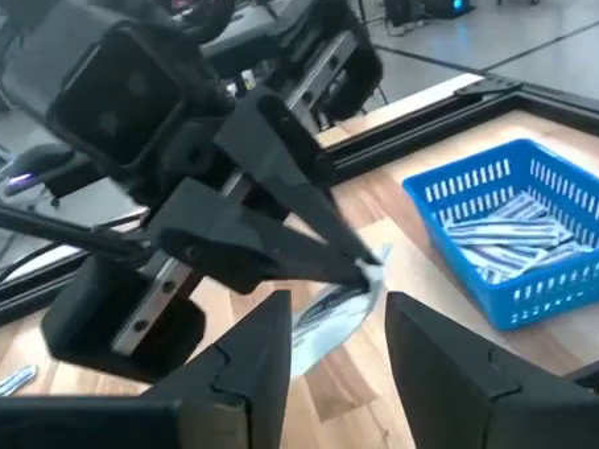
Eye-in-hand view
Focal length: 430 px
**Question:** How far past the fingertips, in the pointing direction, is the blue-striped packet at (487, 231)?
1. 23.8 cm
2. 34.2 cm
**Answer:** 1. 23.8 cm

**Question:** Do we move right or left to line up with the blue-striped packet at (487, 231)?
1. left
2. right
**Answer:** 2. right

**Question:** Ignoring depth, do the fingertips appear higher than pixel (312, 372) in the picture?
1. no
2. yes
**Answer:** 2. yes

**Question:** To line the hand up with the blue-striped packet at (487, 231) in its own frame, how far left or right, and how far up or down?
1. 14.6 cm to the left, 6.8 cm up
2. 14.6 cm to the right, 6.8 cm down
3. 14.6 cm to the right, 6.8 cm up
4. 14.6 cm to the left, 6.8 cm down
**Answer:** 2. 14.6 cm to the right, 6.8 cm down

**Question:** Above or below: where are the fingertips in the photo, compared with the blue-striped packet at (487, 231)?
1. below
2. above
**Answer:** 1. below

